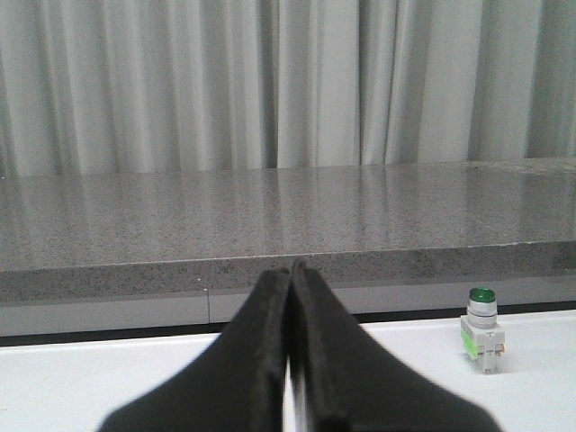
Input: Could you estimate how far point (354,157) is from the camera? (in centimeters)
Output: 115.1 cm
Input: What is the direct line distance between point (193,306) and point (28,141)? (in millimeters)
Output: 818 mm
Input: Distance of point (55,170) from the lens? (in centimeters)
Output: 114.9 cm
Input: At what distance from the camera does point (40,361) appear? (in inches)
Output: 19.4 in
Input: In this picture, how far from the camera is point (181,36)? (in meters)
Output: 1.072 m
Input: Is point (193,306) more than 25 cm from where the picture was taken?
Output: Yes
